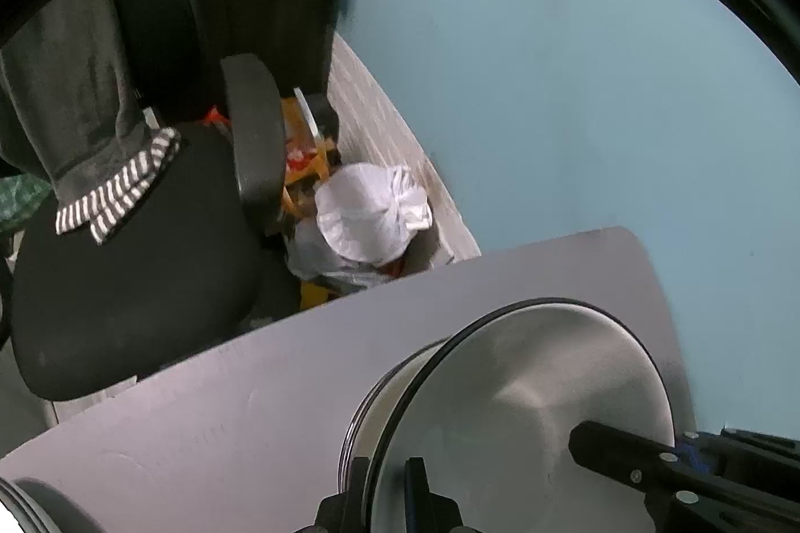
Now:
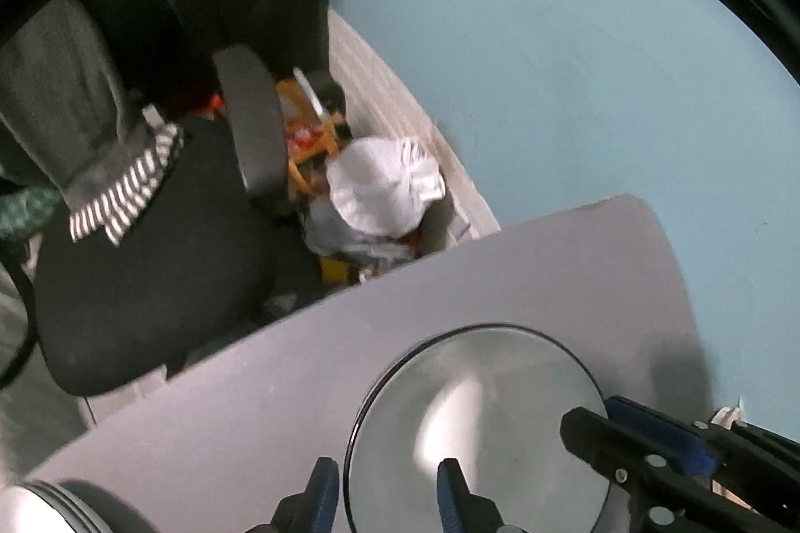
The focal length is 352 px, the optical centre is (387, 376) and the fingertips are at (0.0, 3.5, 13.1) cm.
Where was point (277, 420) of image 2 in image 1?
[258, 430]
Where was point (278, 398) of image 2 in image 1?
[260, 405]
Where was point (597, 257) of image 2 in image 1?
[590, 283]
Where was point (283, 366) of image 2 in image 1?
[268, 372]
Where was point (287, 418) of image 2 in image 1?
[269, 428]
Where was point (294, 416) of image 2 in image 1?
[277, 426]
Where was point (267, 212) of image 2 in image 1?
[256, 226]
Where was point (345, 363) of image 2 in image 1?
[334, 370]
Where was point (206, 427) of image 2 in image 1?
[180, 434]
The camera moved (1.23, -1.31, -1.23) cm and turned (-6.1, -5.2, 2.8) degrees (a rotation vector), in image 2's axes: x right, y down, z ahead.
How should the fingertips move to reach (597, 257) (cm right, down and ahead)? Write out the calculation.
Same point in image 1: (590, 283)
Lens distortion: too large to triangulate
Depth by eye ≈ 21.7 cm
Right of the camera ≈ 15.7 cm
Down from the camera ≈ -8.9 cm
From the fingertips = (right, down, depth) − fingertips = (15.7, -8.9, 21.7) − (0.0, 3.5, 13.1) = (15.7, -12.4, 8.6) cm
Would closing now pinch that exact spot? no
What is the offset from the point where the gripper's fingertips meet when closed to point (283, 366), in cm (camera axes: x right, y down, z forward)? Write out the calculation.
Same point in image 1: (268, 372)
Lens distortion: small
Corrected for the turn = (268, 372) rotated by (6.1, 5.2, -2.8) degrees = (301, 340)
Parallax in y = 340 − 366 = -26 px
Pixels from centre = 340 − 376 = -36 px
Depth = (focal length × move down − pixels from centre × move ahead) / parallax = (352 × (-1.31) − (-36) × (-1.23)) / (-26) = (-461.12 − 44.28) / (-26) = -505.4 / (-26) = 19.4 cm
Right of the camera ≈ -5.9 cm
Down from the camera ≈ -0.6 cm
From the fingertips = (right, down, depth) − fingertips = (-5.9, -0.6, 19.4) − (0.0, 3.5, 13.1) = (-5.9, -4.1, 6.3) cm
Would closing now pinch that exact spot? no
